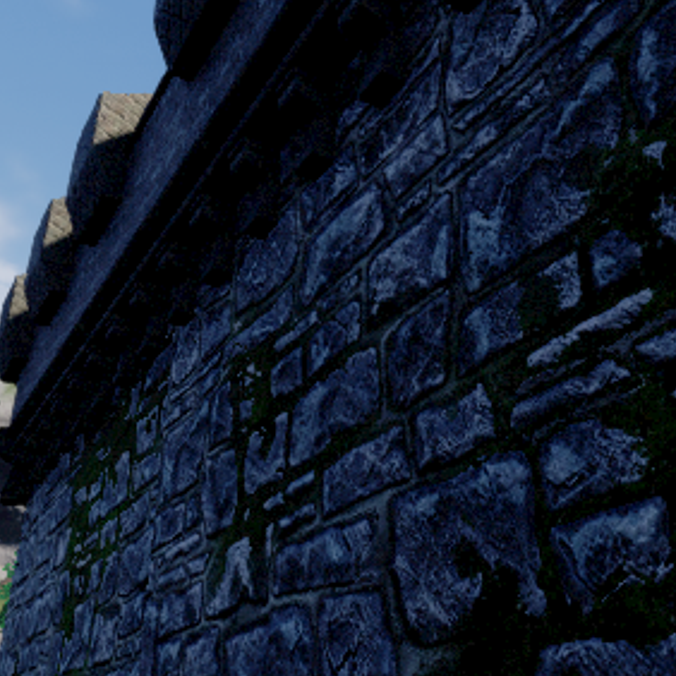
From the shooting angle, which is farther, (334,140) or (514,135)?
(334,140)

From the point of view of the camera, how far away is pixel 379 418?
465 cm

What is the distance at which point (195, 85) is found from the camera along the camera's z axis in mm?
8633

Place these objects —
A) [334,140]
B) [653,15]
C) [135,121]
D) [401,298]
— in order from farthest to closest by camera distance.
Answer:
[135,121] → [334,140] → [401,298] → [653,15]

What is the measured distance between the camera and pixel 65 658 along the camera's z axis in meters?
9.82

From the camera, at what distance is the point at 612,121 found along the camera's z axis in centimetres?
342

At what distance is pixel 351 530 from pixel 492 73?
285 cm

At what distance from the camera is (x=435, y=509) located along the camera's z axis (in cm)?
399

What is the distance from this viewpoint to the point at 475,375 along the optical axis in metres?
3.92

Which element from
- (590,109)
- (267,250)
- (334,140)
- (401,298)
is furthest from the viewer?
(267,250)

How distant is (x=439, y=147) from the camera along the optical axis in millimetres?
4723

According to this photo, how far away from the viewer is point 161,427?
336 inches

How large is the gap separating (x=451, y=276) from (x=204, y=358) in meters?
4.03

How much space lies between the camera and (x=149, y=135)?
10.2 metres

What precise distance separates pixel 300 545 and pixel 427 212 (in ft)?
7.69

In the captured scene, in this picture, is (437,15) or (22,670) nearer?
(437,15)

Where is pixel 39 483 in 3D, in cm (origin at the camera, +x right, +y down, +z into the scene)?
(-512, 248, 1397)

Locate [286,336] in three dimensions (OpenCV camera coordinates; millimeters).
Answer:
(-384, -26, 6153)

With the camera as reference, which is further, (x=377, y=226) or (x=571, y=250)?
(x=377, y=226)

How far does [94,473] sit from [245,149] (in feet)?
18.6

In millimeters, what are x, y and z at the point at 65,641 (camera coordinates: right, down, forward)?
(-3327, 3739, 10015)

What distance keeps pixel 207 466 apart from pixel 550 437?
4.30 metres

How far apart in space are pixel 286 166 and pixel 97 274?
16.9 feet
